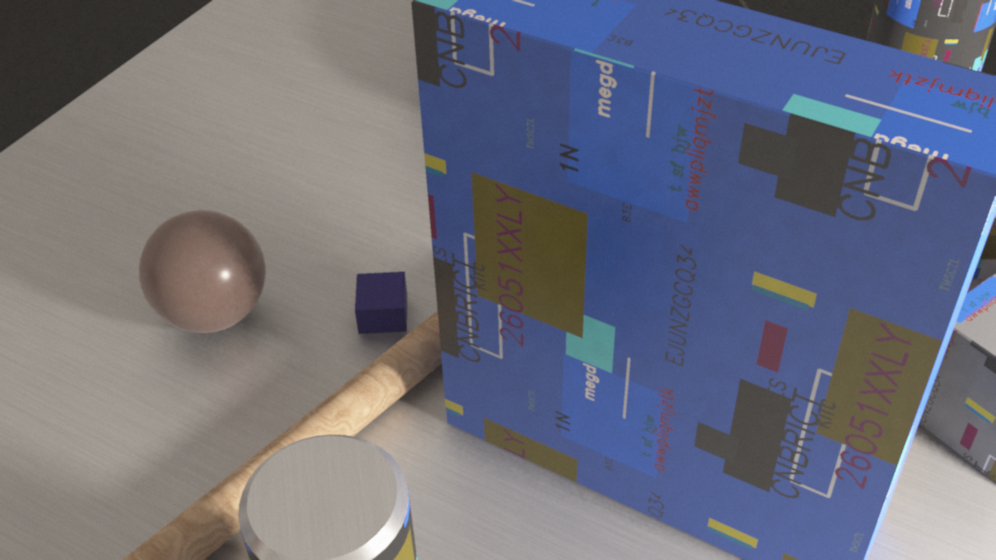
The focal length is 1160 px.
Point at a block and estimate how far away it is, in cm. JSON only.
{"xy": [381, 302], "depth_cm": 66.4}
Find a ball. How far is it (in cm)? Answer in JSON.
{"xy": [201, 271], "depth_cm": 63.1}
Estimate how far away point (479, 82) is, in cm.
45.4
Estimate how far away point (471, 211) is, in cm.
50.6
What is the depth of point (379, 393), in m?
0.616
